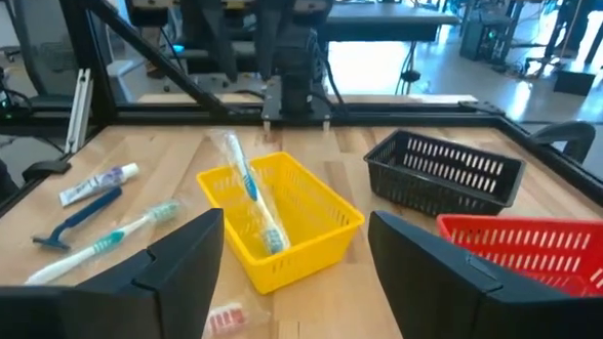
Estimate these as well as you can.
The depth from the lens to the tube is four hundred forty-three millimetres.
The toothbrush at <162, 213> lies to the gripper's left.
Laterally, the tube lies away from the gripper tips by two hundred twenty-four millimetres left.
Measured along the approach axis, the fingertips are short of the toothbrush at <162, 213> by two hundred forty-four millimetres.
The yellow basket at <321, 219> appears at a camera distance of three hundred fifty-two millimetres.
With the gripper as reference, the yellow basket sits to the right.
